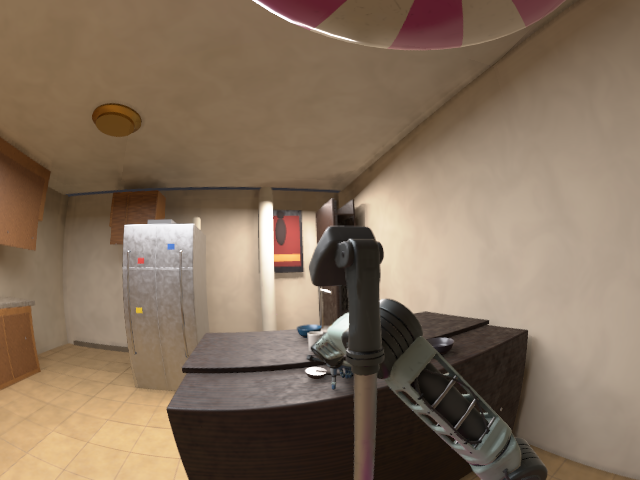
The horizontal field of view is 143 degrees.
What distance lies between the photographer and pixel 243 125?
2190 mm

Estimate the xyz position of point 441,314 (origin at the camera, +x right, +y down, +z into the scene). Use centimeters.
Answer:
(99.1, 60.8, 187.5)

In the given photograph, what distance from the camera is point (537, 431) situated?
0.885 meters

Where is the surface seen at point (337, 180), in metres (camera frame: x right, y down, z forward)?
(0.268, -0.912, 3.860)

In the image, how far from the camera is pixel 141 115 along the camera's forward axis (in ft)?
5.601

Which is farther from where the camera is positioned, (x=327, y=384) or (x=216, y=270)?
(x=216, y=270)

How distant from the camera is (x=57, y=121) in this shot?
1310 millimetres

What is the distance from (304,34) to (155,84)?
3.789ft

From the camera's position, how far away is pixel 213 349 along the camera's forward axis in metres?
1.224

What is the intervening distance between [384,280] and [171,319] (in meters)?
2.465

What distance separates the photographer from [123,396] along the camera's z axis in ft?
5.764

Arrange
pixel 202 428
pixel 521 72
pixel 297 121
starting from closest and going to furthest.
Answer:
pixel 202 428
pixel 521 72
pixel 297 121

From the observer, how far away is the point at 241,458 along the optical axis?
630 mm

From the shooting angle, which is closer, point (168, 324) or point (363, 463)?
point (363, 463)

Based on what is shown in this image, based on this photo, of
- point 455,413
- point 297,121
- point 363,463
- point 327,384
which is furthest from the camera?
point 297,121

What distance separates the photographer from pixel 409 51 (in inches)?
51.74

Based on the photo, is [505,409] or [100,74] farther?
[100,74]

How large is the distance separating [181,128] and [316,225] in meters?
2.589

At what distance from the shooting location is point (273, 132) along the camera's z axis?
237.6 cm

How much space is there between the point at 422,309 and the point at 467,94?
1.974 m

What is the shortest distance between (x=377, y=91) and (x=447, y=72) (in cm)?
58.8

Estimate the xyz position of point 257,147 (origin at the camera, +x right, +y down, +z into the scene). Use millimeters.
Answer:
(-691, -1023, 2660)

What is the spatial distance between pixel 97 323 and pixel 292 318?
347.9 centimetres
